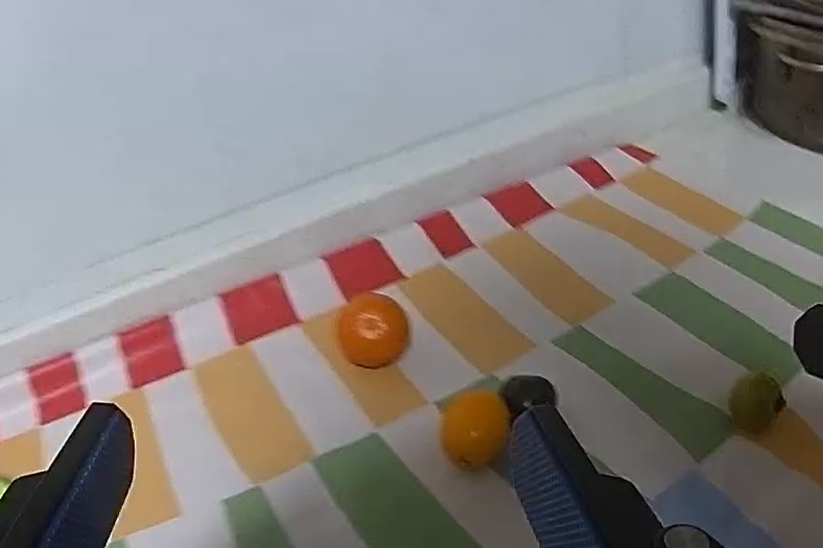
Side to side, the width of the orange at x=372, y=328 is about 3.9 cm.
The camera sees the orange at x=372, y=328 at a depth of 34.0 cm.
